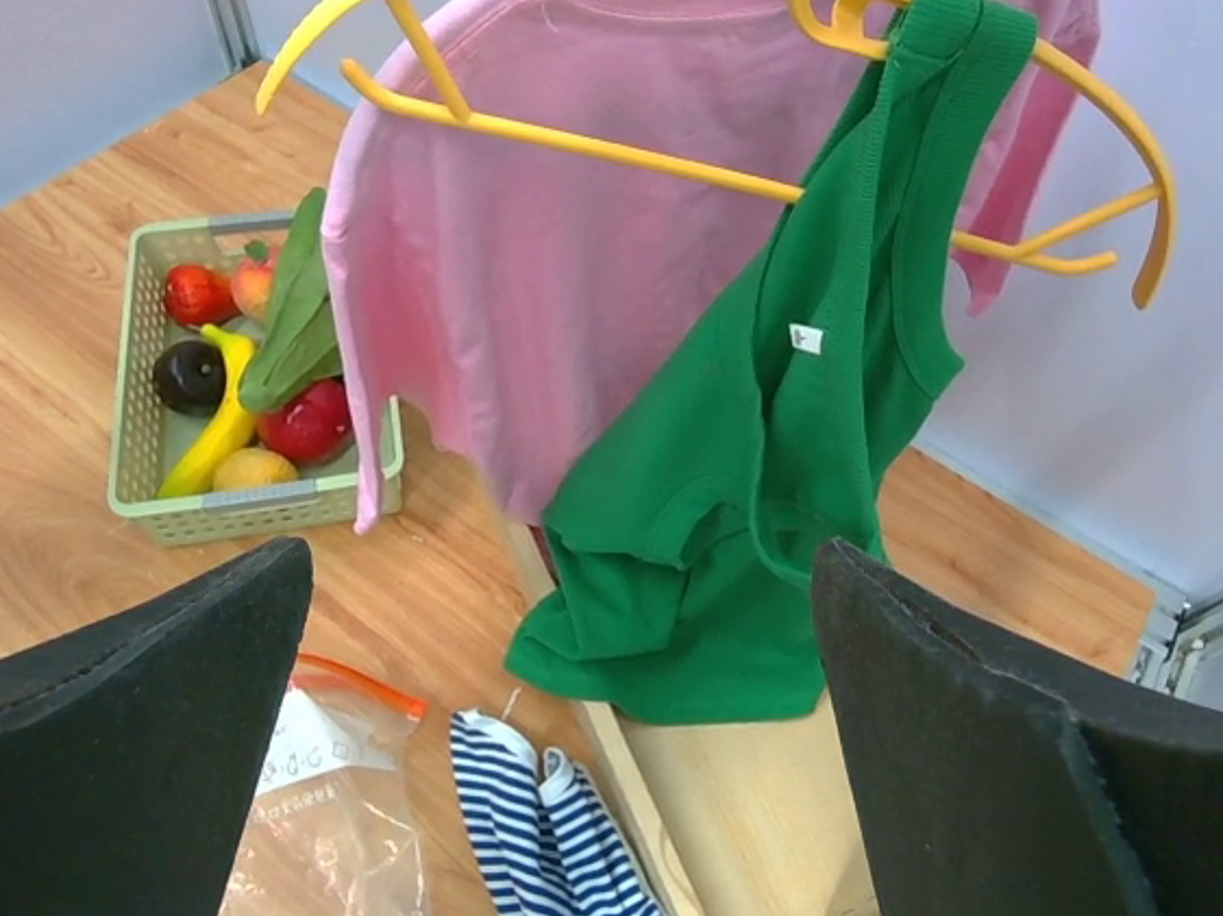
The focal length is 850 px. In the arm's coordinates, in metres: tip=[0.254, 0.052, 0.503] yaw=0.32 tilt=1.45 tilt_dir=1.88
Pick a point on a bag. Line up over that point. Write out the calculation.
Bag: pixel (340, 860)
Where the gripper would land: (508, 887)
Gap right in the picture: about -0.100 m
Gap up in the picture: about 0.007 m
Picture right, in the arm's axes = (cos(yaw), sin(yaw)) = (cos(0.32), sin(0.32)) = (0.949, 0.315)
Picture up, in the arm's axes = (-sin(yaw), cos(yaw)) = (-0.315, 0.949)
Move = gap right * picture right + gap up * picture up = -0.100 * (0.949, 0.315) + 0.007 * (-0.315, 0.949) = (-0.097, -0.025) m
Goal = tip + move = (0.254, 0.052) + (-0.097, -0.025) = (0.157, 0.027) m
Distance to move = sqrt((-0.097)^2 + (-0.025)^2) = 0.100 m
Already lined up (within 0.02 m)? 0.100 >= 0.02, so no
